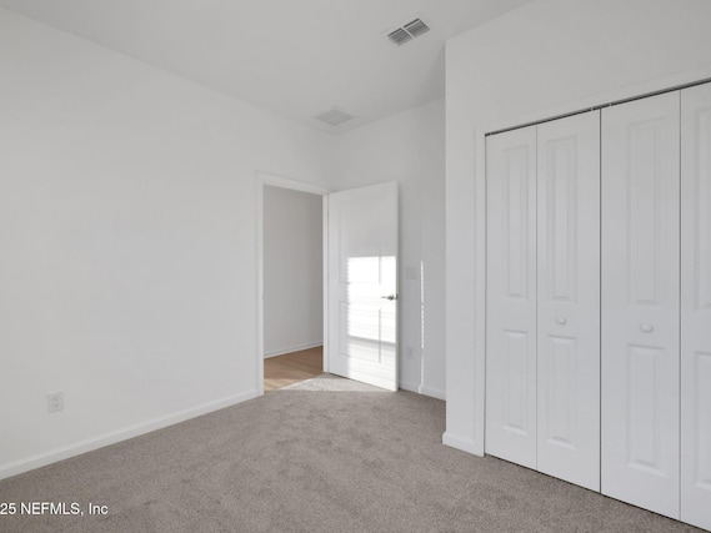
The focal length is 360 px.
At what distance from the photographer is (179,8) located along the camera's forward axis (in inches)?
88.7

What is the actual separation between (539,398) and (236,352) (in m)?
2.62

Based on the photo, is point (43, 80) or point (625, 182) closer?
point (625, 182)

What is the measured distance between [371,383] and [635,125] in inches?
124

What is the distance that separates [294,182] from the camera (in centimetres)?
394

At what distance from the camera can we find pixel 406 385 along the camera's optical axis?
3.70m

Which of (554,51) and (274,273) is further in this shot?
(274,273)

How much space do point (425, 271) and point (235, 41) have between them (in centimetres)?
249

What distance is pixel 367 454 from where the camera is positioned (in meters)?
2.40

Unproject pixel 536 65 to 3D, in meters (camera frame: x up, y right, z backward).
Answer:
(1.24, 1.12, -2.14)

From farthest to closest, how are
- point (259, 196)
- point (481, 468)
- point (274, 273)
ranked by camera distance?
1. point (274, 273)
2. point (259, 196)
3. point (481, 468)

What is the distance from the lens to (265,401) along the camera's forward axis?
11.3 ft

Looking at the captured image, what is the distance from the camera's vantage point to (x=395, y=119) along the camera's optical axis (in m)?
3.79

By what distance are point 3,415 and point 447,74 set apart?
143 inches

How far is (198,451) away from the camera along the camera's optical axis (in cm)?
254

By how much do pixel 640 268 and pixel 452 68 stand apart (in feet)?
5.83

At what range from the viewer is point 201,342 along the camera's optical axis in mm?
3202

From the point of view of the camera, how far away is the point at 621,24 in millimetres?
1842

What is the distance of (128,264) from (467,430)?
2.77m

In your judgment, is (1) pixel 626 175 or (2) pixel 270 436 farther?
(2) pixel 270 436

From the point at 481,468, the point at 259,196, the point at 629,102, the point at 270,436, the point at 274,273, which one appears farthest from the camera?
the point at 274,273

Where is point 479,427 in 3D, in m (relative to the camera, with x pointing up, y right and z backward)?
(-1.09, 0.84, -2.37)

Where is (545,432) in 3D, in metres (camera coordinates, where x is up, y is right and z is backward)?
(-1.01, 1.16, -2.11)
